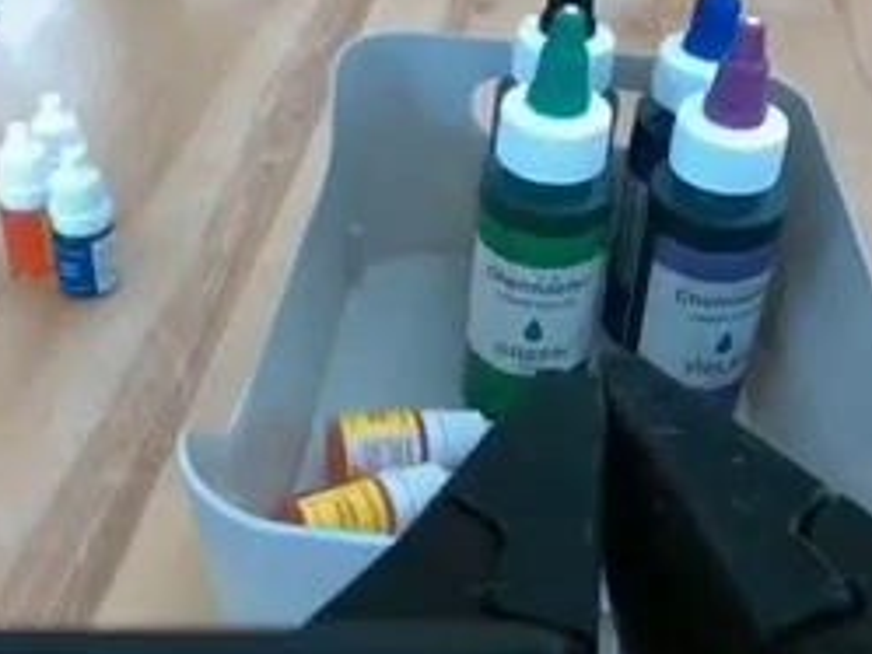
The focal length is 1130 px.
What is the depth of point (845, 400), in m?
0.264
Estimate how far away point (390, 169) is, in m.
0.360
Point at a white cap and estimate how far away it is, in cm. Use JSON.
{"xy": [78, 183], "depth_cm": 33.8}
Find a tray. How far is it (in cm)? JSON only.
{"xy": [365, 323], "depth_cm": 35.1}
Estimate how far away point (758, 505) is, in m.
0.072
